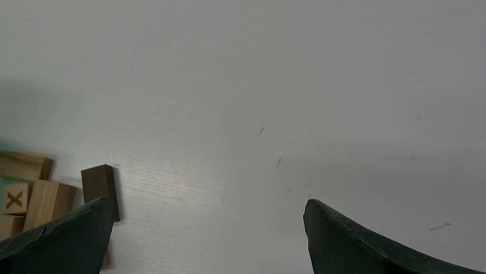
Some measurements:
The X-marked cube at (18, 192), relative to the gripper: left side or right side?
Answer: left
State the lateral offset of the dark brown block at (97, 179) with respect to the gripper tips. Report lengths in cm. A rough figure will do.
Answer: 12 cm left
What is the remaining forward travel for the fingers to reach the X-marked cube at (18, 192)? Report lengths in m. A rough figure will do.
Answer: 0.11 m
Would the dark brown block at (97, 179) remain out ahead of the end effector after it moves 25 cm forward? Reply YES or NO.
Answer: NO
